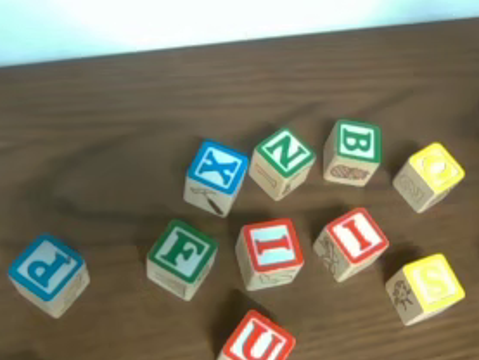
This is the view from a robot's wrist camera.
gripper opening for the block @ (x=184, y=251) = 0.03 m
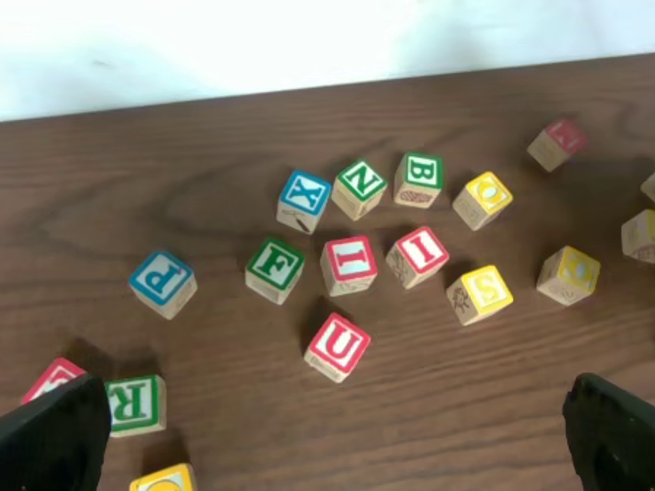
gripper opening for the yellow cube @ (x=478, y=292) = 0.04 m
